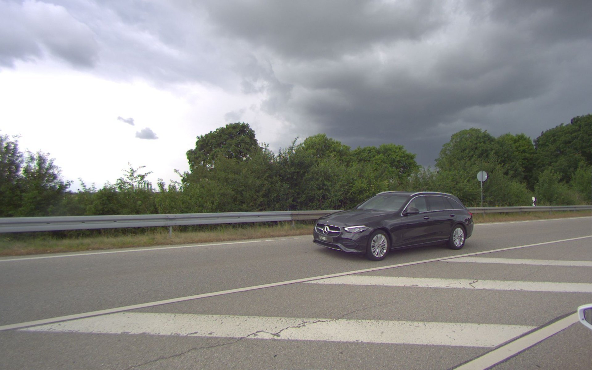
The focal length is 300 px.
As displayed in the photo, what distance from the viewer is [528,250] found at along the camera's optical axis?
7.60 meters

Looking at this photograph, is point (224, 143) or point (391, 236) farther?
point (224, 143)

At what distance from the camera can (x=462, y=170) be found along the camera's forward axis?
18629 mm

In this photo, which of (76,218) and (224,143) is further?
(224,143)

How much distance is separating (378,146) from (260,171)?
38.7m

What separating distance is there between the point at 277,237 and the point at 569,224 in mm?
14087

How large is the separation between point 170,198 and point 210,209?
1.39 metres

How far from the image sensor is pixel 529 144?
47.6 m

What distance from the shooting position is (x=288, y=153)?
41.5ft

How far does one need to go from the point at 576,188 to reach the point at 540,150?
17161 millimetres

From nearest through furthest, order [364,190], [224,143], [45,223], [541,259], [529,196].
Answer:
[541,259]
[45,223]
[364,190]
[529,196]
[224,143]

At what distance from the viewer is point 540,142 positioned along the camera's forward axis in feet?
154

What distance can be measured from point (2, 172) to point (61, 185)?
1.31 m

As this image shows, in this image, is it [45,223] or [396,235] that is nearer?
[396,235]

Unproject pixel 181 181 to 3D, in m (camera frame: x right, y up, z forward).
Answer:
(-4.81, 0.22, 12.45)

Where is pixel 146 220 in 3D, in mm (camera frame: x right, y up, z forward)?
(-4033, -865, 8096)

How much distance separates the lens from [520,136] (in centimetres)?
4918

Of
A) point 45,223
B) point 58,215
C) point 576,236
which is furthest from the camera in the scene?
point 576,236

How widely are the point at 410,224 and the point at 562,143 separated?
4891 centimetres

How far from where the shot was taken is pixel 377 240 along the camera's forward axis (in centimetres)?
718

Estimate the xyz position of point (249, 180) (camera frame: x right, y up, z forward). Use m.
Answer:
(-1.88, 0.26, 11.65)

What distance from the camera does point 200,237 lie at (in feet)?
27.5

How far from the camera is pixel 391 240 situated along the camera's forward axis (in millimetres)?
6943
